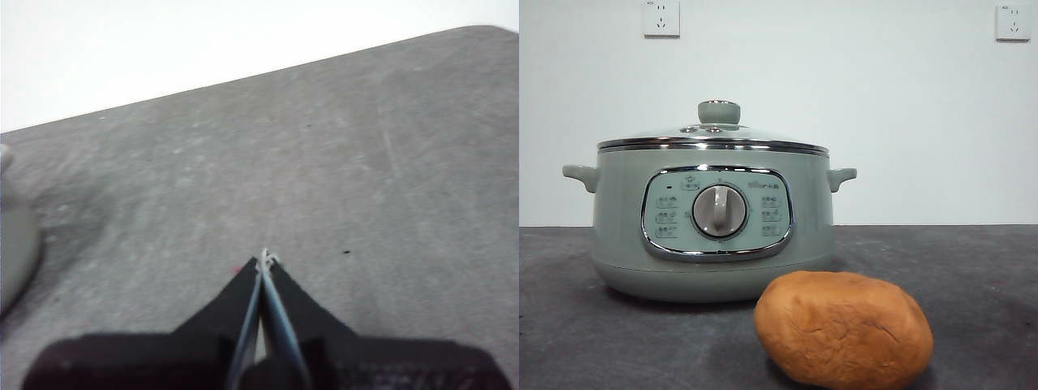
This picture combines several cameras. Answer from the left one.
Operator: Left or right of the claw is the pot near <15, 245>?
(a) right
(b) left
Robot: b
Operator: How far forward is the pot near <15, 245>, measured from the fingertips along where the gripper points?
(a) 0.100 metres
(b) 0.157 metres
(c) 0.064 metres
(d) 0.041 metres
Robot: b
